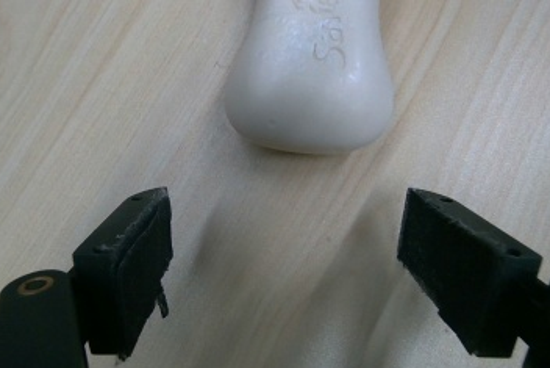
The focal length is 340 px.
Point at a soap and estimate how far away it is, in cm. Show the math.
Location: (311, 74)
Edge pixels: (229, 77), (389, 77)
Apparent size = 389 − 229 = 160 px
True size ≈ 4.8 cm
Depth = focal length × true size ÷ apparent size = 340 × 4.8 ÷ 160 = 10.2 cm
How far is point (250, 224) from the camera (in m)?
0.122
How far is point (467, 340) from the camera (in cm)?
7.0
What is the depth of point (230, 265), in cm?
12.0
